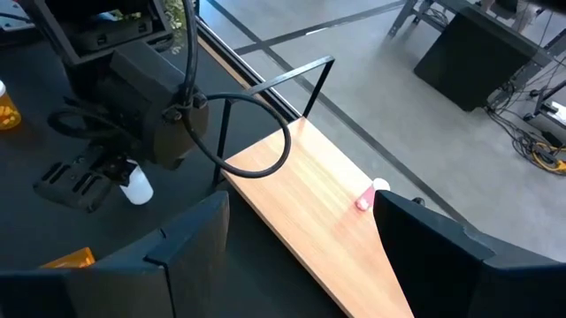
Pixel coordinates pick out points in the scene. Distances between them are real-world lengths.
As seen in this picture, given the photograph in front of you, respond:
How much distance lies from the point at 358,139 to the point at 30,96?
1.678 metres

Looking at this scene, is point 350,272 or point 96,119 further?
point 350,272

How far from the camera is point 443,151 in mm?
2048

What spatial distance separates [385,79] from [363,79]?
235 millimetres

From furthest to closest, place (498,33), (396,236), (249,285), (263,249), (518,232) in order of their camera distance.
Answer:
(498,33)
(518,232)
(263,249)
(249,285)
(396,236)

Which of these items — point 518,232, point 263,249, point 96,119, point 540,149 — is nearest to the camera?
point 96,119

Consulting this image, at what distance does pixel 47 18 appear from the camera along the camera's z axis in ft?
0.549

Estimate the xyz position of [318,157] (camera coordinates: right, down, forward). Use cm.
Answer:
(6.4, 0.1, 49.6)

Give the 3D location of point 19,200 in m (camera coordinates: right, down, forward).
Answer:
(-0.344, 0.058, 0.374)

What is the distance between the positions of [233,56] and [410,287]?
637 mm

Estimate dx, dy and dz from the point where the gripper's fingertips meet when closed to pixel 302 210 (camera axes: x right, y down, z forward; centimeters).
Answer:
(2.0, 6.1, 31.8)

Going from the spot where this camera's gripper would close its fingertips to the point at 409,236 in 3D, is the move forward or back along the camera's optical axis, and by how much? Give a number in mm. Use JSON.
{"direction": "back", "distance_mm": 26}

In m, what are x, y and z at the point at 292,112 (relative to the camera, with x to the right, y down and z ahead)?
(0.022, -0.091, 0.588)

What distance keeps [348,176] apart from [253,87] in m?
0.234

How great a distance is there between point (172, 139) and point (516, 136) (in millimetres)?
3024

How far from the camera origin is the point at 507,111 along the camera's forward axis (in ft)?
8.532

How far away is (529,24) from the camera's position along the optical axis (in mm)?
2291

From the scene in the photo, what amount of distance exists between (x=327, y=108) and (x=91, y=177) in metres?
1.810

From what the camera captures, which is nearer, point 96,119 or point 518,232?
point 96,119

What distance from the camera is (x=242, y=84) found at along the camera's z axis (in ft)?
2.037

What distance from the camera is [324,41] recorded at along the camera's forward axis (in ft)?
8.152

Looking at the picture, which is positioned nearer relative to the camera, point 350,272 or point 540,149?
point 350,272

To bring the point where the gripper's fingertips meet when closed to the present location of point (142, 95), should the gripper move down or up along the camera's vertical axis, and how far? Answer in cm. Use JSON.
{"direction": "up", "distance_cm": 6.0}

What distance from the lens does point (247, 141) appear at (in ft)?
1.751

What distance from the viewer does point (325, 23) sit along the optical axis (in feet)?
8.774

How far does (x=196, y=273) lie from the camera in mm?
76

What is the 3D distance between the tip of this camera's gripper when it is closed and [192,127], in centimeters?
14.1
